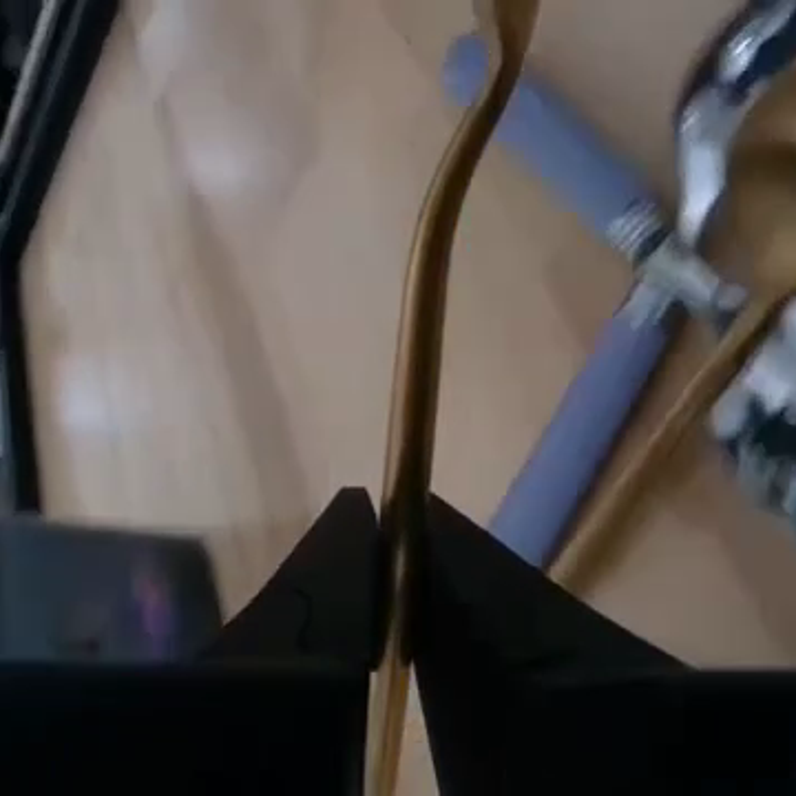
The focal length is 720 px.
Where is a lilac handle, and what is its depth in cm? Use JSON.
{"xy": [553, 483], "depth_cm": 16.1}
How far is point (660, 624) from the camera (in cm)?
14.4
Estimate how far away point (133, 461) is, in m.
0.363
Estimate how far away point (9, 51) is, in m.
2.873
